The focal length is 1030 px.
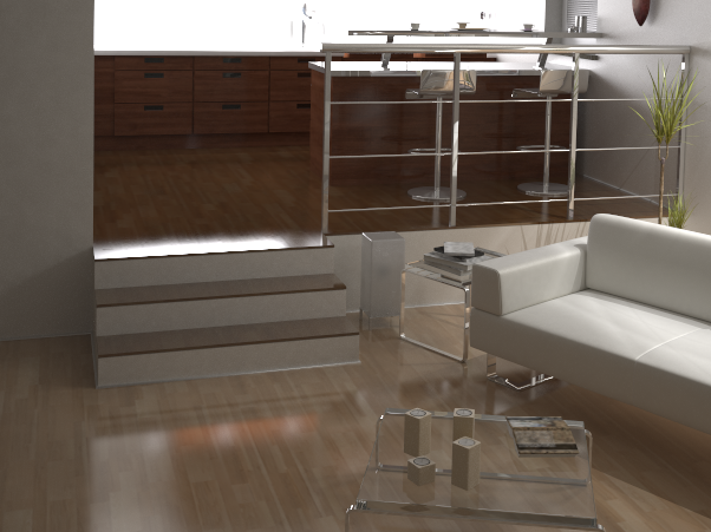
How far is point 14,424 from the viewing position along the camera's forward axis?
14.8ft

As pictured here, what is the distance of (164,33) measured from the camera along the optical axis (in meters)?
8.72

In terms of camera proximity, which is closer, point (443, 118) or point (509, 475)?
point (509, 475)

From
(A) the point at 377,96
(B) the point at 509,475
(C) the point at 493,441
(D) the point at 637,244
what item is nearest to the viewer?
(B) the point at 509,475

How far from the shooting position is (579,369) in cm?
438

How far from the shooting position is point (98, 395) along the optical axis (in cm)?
479

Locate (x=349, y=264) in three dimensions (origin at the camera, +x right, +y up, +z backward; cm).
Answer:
(-3, 1, -585)

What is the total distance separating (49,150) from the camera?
17.2 ft

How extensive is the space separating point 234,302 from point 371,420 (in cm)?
103

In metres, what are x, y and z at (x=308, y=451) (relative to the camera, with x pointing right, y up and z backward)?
(-0.18, -0.70, -4.28)

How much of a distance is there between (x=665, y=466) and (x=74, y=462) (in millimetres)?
2246

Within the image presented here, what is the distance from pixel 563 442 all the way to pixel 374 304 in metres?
2.08

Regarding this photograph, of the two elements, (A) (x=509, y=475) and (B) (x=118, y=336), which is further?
(B) (x=118, y=336)

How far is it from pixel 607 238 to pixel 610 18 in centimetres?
265

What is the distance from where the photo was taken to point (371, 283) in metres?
5.58

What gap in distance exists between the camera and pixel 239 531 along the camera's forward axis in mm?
3709

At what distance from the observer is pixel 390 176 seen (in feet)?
23.5

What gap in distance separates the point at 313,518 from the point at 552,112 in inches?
171

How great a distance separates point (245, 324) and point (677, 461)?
6.97 ft

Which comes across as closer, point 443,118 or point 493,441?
point 493,441

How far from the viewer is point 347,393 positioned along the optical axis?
483cm

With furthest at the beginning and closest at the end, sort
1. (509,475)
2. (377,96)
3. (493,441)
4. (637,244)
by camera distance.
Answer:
(377,96)
(637,244)
(493,441)
(509,475)

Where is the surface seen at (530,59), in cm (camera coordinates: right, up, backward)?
(143, 166, -826)
